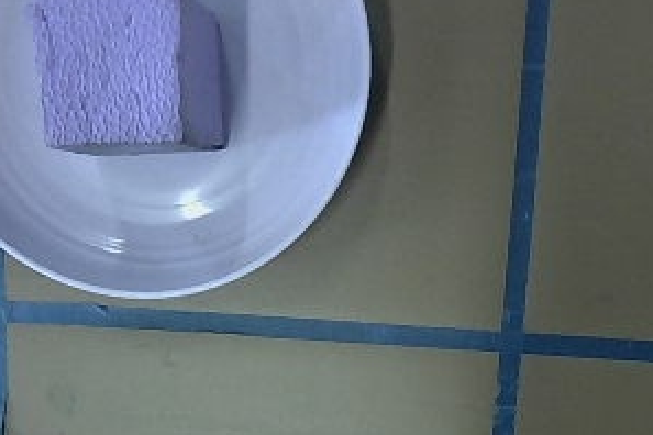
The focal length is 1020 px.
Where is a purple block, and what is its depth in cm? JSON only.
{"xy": [128, 56], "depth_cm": 38.8}
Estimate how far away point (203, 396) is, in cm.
47.7
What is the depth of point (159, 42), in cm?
38.6
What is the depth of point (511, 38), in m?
0.443
